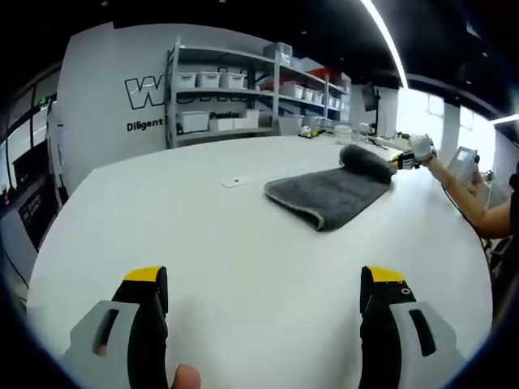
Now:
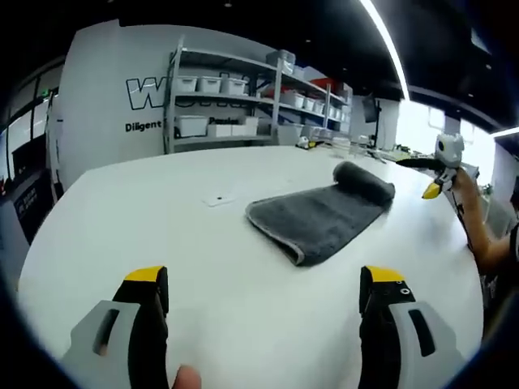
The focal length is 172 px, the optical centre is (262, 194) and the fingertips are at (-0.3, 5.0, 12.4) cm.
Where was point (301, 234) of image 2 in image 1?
[318, 205]
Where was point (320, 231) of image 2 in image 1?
[334, 202]
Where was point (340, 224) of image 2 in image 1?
[352, 197]
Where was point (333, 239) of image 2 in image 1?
[347, 208]
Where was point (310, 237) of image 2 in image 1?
[326, 207]
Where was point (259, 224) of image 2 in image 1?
[278, 199]
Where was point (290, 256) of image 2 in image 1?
[311, 223]
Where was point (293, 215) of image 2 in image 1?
[308, 190]
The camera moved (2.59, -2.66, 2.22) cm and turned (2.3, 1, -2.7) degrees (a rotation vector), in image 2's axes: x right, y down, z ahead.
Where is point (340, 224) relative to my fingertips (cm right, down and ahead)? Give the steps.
Match in image 1: (352, 197)
Lens distortion: too large to triangulate
Depth by eye ≈ 27.4 cm
Right of the camera ≈ 13.6 cm
Down from the camera ≈ 5.3 cm
From the fingertips = (right, down, depth) − fingertips = (13.6, 5.3, 27.4) − (-0.3, 5.0, 12.4) = (13.9, 0.3, 15.0) cm
Would closing now pinch that exact spot? no
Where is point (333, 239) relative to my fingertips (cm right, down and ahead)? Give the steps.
Match in image 1: (347, 208)
Lens distortion: too large to triangulate
Depth by eye ≈ 23.3 cm
Right of the camera ≈ 10.5 cm
Down from the camera ≈ 6.7 cm
From the fingertips = (right, down, depth) − fingertips = (10.5, 6.7, 23.3) − (-0.3, 5.0, 12.4) = (10.8, 1.7, 10.9) cm
Would closing now pinch that exact spot? no
